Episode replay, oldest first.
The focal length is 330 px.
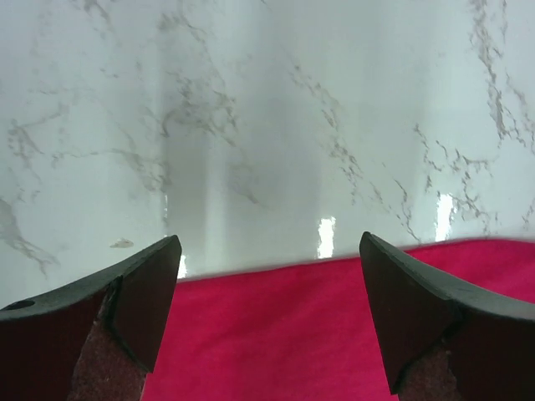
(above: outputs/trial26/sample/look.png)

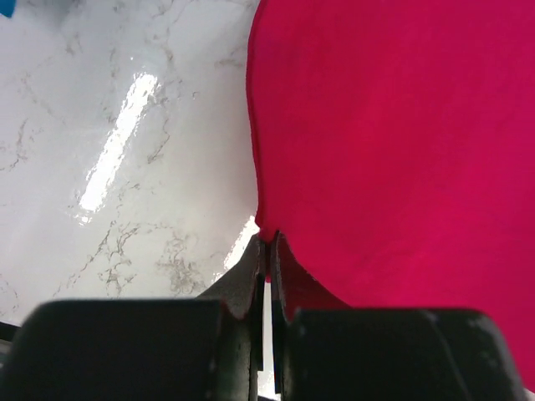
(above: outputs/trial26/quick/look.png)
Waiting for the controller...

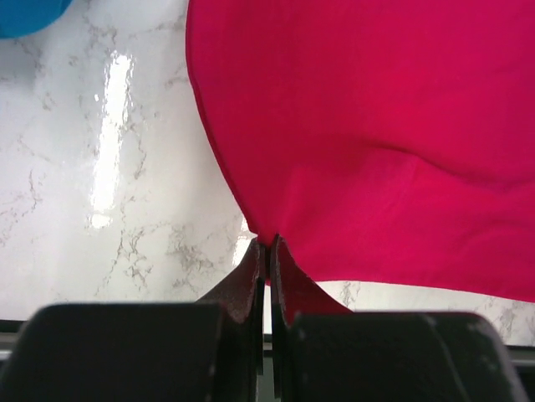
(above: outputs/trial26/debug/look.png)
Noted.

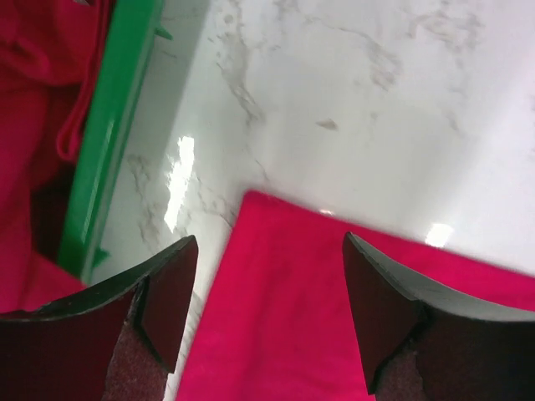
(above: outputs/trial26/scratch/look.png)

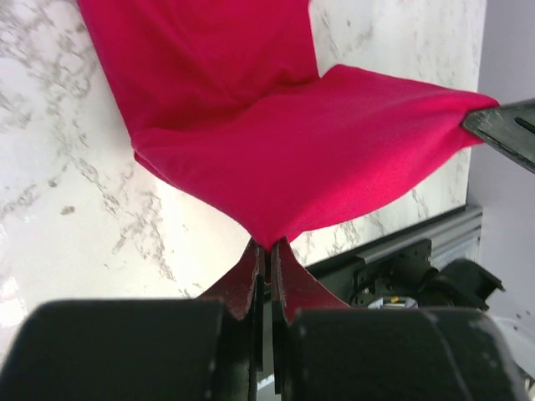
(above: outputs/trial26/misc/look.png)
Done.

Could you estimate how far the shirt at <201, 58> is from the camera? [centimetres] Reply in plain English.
The depth of the shirt at <201, 58> is 30.4 centimetres.
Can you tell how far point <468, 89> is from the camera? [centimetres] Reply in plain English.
The distance from the camera to point <468, 89> comes out to 59.3 centimetres.
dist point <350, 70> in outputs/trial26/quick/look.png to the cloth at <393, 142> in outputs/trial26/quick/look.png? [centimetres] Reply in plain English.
The distance of point <350, 70> in outputs/trial26/quick/look.png from the cloth at <393, 142> in outputs/trial26/quick/look.png is about 5.9 centimetres.
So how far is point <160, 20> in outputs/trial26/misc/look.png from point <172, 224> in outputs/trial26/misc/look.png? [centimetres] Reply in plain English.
The direct distance between point <160, 20> in outputs/trial26/misc/look.png and point <172, 224> in outputs/trial26/misc/look.png works out to 18.8 centimetres.
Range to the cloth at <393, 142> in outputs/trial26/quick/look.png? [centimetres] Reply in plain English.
Measured from the camera, the cloth at <393, 142> in outputs/trial26/quick/look.png is 22.7 centimetres away.
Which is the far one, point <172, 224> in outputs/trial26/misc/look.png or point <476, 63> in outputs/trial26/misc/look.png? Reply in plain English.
When point <172, 224> in outputs/trial26/misc/look.png and point <476, 63> in outputs/trial26/misc/look.png are compared by camera distance, the farther is point <476, 63> in outputs/trial26/misc/look.png.
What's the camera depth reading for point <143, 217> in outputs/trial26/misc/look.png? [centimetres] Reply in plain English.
Along the camera's viewing axis, point <143, 217> in outputs/trial26/misc/look.png is 31.7 centimetres out.
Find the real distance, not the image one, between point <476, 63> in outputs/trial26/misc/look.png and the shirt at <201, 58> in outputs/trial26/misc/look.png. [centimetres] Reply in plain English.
The estimated distance from the shirt at <201, 58> in outputs/trial26/misc/look.png to point <476, 63> in outputs/trial26/misc/look.png is 54.0 centimetres.
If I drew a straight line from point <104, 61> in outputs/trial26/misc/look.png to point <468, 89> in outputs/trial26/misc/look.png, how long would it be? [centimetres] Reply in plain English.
Point <104, 61> in outputs/trial26/misc/look.png and point <468, 89> in outputs/trial26/misc/look.png are 60.2 centimetres apart.
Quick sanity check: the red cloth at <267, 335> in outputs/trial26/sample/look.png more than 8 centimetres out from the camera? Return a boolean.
True
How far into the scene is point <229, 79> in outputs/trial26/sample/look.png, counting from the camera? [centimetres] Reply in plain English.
From the lens, point <229, 79> in outputs/trial26/sample/look.png is about 16.7 centimetres away.
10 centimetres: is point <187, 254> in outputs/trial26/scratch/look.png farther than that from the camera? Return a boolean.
True
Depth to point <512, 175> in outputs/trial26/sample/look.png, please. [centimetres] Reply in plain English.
Point <512, 175> in outputs/trial26/sample/look.png is at a depth of 19.5 centimetres.
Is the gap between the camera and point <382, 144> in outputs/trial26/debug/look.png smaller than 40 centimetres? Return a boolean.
True
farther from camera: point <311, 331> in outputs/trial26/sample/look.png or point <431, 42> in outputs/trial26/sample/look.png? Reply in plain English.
Between point <311, 331> in outputs/trial26/sample/look.png and point <431, 42> in outputs/trial26/sample/look.png, the more distant from the lens is point <311, 331> in outputs/trial26/sample/look.png.
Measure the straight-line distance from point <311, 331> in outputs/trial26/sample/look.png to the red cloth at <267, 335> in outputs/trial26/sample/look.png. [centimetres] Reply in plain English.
The distance of point <311, 331> in outputs/trial26/sample/look.png from the red cloth at <267, 335> in outputs/trial26/sample/look.png is about 2.7 centimetres.
